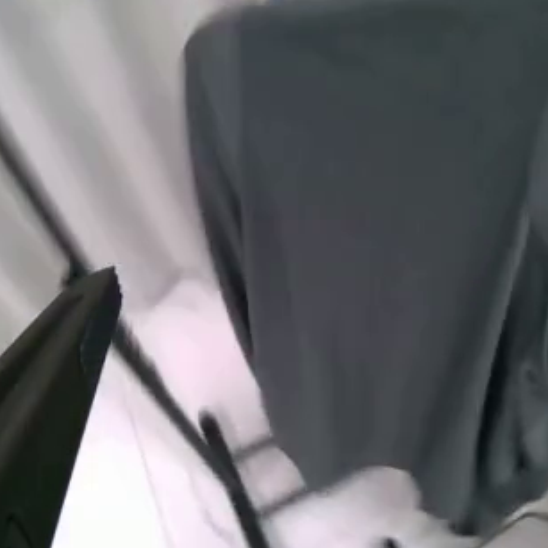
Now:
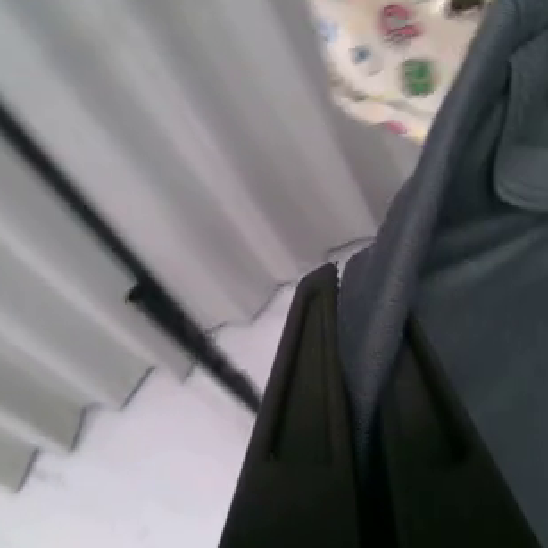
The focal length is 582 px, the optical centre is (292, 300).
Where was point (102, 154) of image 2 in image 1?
[23, 114]
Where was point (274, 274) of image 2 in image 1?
[175, 258]
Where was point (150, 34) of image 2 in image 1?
[96, 7]
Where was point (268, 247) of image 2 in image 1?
[175, 232]
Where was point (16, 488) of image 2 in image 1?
out of view
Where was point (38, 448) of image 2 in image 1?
out of view
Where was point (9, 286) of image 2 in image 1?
out of view
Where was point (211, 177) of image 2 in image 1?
[131, 156]
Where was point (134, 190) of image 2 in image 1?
[50, 155]
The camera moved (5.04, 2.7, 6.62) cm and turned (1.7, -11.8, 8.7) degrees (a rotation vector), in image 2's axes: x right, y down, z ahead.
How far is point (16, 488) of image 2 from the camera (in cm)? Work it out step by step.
In image 1: out of view, so can't triangulate
Depth by eye ~ 152.6 cm
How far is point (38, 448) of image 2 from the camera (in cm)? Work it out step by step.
In image 1: out of view, so can't triangulate
Depth by eye ~ 158.3 cm
